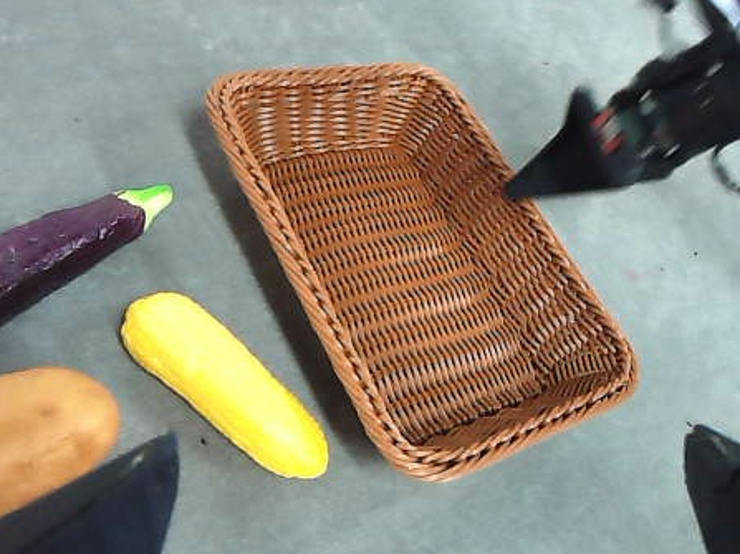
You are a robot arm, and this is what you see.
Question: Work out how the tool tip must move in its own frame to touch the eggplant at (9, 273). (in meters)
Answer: Left 0.216m / down 0.049m / forward 0.250m.

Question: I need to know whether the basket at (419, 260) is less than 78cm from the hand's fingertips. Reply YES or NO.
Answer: YES.

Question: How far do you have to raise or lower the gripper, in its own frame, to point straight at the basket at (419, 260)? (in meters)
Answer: Down 0.087m.

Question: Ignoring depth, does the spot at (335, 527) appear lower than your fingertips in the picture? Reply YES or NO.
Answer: YES.

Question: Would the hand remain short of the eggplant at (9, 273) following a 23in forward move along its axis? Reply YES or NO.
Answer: NO.

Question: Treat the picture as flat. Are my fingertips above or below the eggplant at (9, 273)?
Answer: Below.

